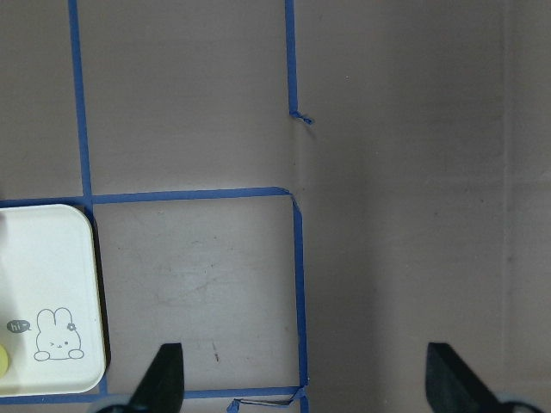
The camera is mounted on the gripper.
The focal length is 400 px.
### narrower than 0.1 m, the bunny drawing @ x=58, y=339?
yes

### At what distance from the camera does the bunny drawing @ x=58, y=339 appear?
0.470 m

